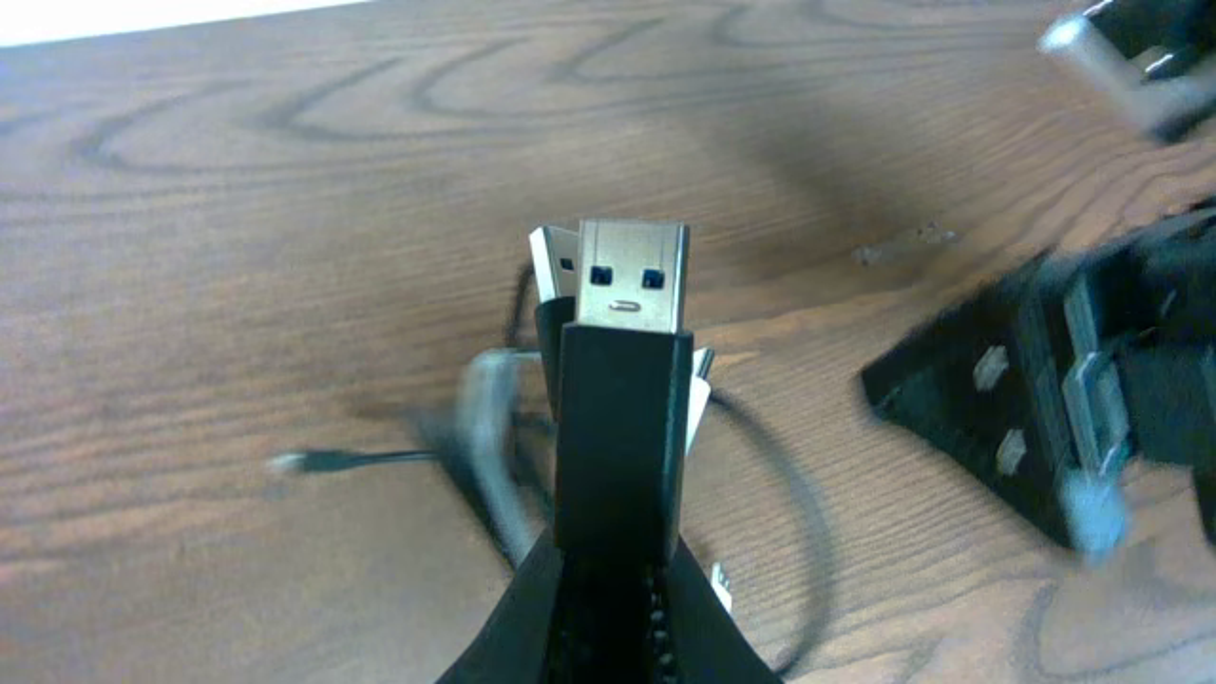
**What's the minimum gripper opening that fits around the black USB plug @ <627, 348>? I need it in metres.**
0.017 metres

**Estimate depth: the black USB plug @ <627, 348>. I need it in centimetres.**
8.4 centimetres

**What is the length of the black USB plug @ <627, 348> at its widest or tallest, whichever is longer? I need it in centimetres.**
4.7 centimetres

